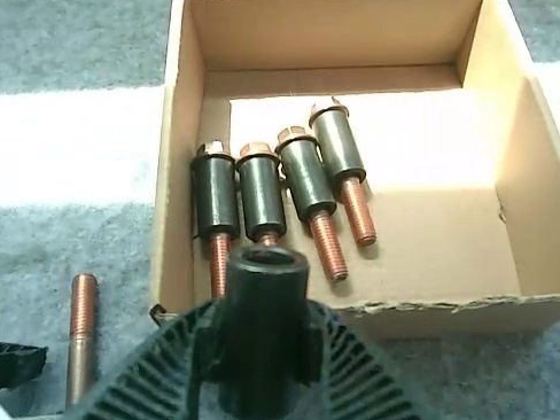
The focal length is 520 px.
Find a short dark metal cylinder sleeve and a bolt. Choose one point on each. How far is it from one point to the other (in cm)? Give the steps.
Short dark metal cylinder sleeve: at (308, 184), depth: about 22.7 cm
Bolt: at (328, 118), depth: about 24.3 cm
Offset in the image plane: about 3.3 cm
Depth offset = 24.3 - 22.7 = 1.6 cm
Distance = sqrt(offset in the image plane^2 + depth offset^2) = sqrt(3.3^2 + 1.6^2) = 3.7 cm
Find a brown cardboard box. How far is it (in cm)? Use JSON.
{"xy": [489, 247], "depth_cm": 23.0}
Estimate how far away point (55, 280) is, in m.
0.218
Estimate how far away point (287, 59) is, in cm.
27.5
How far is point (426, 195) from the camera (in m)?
0.243
